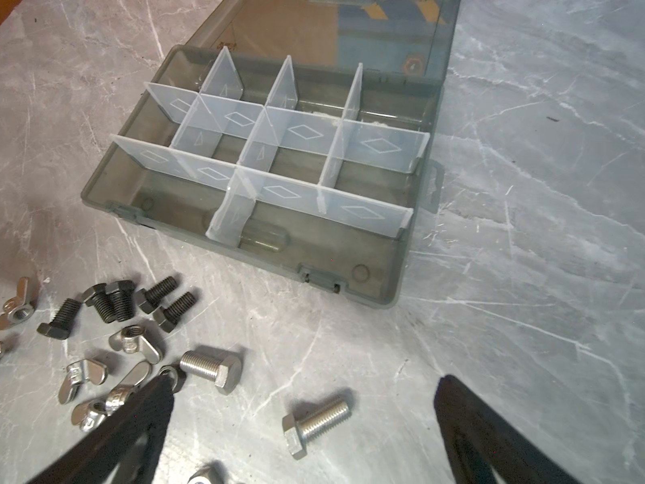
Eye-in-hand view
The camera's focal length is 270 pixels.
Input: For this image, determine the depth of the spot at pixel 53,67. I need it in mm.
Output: Around 382 mm
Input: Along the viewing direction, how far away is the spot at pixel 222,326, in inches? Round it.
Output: Around 10 in
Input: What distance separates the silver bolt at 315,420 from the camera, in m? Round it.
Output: Around 0.20 m
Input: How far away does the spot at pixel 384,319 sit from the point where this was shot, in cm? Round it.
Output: Around 23 cm
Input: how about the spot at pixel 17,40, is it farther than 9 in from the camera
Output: Yep
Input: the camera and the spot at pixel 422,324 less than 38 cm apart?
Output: Yep
